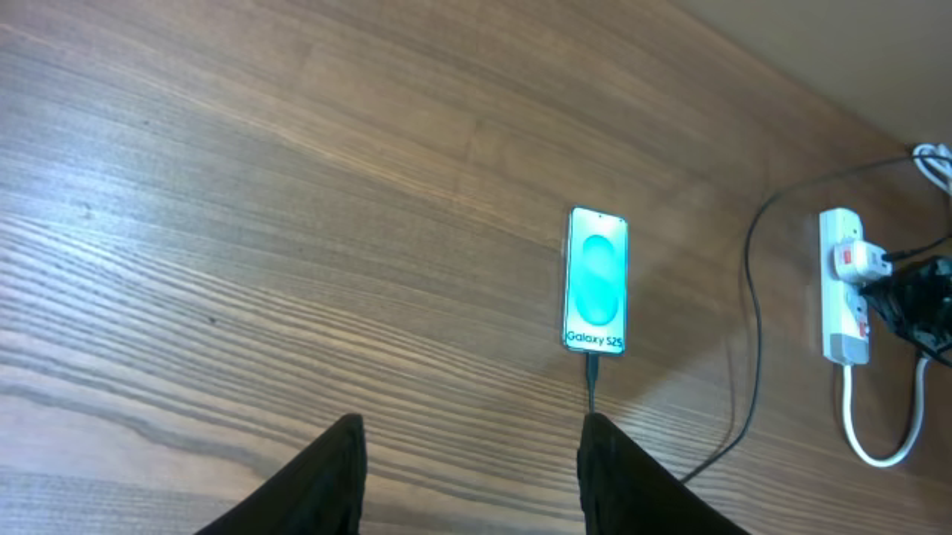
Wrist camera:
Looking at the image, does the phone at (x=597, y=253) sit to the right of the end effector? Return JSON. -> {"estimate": true}
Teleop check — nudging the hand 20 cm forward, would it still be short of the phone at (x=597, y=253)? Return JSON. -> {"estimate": true}
